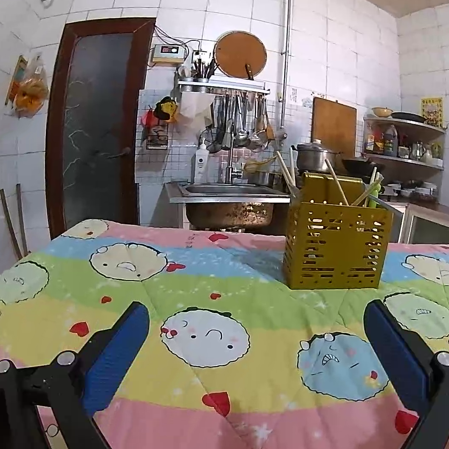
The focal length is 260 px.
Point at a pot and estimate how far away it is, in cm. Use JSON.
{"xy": [312, 156], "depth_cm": 147.6}
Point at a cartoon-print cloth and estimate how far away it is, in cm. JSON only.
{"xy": [255, 394], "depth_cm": 18.7}
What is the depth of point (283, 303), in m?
0.333
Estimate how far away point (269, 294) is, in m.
0.350
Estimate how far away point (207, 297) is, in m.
0.333
